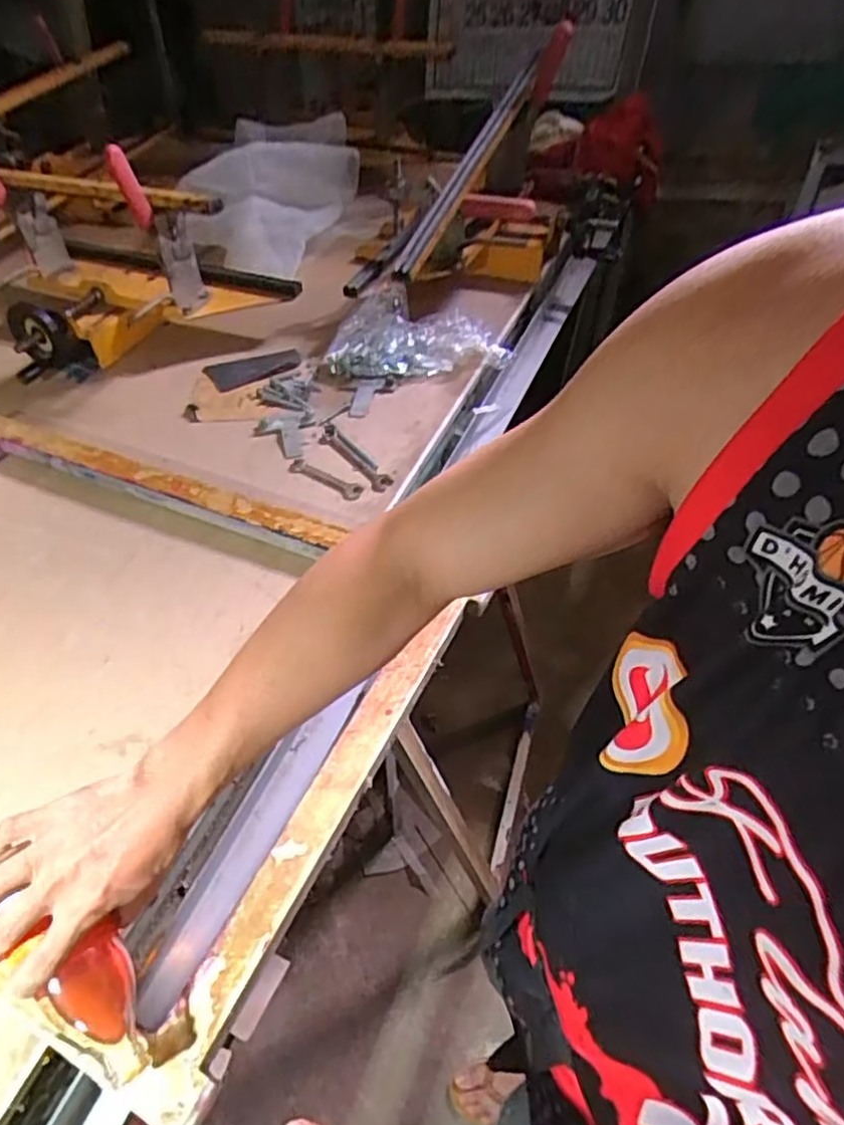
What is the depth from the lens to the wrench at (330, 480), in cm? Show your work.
Edge pixels: (289, 464), (360, 496)
True size across the view: about 9.9 cm
Size in pixels = sqrt((360 - 289)^2 + (496 - 464)^2) = 78 px
Focal length: about 670 px
Depth = focal length * true size / size in pixels = 670 * 9.9 / 78 = 85.0 cm
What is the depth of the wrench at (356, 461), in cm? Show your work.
Edge pixels: (322, 426), (388, 488)
True size across the view: about 11.8 cm
Size in pixels = sqrt((388 - 322)^2 + (488 - 426)^2) = 91 px
Depth = focal length * true size / size in pixels = 670 * 11.8 / 91 = 86.9 cm
